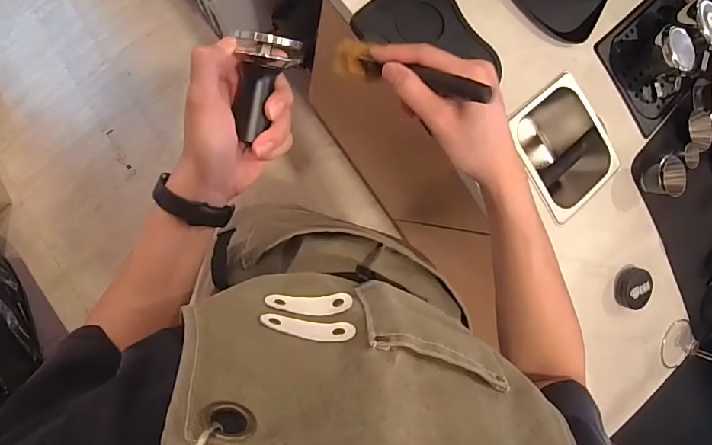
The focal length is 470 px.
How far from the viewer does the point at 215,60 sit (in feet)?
1.029

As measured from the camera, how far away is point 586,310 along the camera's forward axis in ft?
2.145

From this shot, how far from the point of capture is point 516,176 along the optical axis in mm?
382

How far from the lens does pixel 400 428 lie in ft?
0.750

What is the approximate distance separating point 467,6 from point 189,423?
0.625 meters

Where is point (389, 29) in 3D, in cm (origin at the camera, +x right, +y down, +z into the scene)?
(5.3, -25.8, 59.8)

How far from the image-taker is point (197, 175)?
0.341 metres

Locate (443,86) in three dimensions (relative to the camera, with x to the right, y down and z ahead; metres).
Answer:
(0.068, -0.100, 0.341)

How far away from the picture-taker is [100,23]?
134.4 centimetres

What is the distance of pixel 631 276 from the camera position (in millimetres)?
639

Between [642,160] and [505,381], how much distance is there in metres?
0.549

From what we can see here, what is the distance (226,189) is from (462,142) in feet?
0.630

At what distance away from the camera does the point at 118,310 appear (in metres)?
0.356

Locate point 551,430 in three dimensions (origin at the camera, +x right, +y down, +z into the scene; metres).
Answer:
(0.136, 0.137, 0.273)

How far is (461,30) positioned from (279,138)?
384 millimetres

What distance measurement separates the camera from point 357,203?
1489 millimetres

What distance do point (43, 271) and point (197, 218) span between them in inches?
53.61

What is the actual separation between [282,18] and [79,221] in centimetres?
93.5
